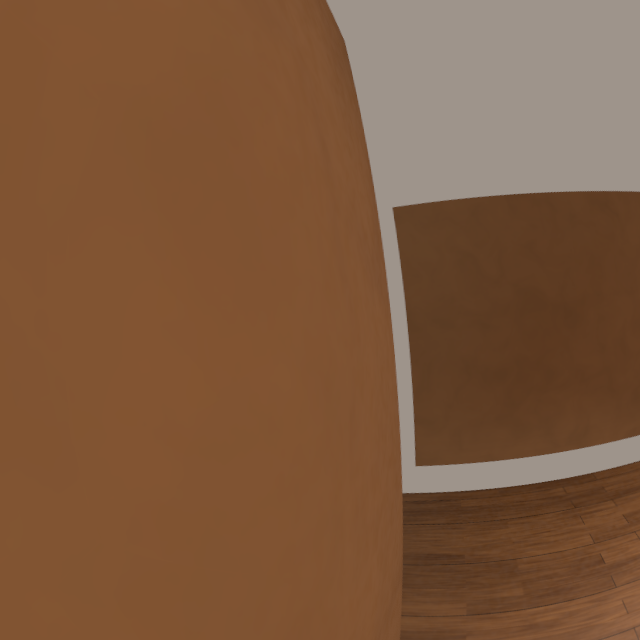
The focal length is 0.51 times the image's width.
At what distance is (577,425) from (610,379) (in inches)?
26.36

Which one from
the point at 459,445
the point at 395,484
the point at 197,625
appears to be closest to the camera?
the point at 197,625

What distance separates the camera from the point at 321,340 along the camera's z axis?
33.2cm

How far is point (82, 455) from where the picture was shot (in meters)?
0.084

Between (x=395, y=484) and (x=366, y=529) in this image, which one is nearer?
(x=366, y=529)

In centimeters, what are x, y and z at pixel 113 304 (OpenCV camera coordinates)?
(-7.8, -0.6, 10.7)

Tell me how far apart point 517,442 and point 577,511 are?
1.249 m

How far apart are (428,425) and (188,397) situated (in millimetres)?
3731

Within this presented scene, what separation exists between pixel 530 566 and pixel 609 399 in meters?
2.358

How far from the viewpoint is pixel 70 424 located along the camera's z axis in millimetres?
82

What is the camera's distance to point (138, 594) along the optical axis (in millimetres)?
85

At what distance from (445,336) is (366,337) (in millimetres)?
3039

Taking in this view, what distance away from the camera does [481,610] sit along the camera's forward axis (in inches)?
51.98

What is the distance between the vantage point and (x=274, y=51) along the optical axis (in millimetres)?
273

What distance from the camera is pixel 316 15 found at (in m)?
0.509

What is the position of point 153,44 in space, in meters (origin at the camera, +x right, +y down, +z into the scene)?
(-0.089, -0.148, 0.115)

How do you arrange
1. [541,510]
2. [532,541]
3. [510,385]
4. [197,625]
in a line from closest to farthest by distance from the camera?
[197,625], [532,541], [541,510], [510,385]

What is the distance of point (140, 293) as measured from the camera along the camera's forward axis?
121 mm

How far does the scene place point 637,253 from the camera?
96.84 inches

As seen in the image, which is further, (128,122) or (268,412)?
(268,412)

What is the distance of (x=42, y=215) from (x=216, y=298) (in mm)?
104

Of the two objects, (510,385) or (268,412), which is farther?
(510,385)

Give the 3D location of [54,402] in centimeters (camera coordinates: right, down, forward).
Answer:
(-8.5, 2.6, 7.8)
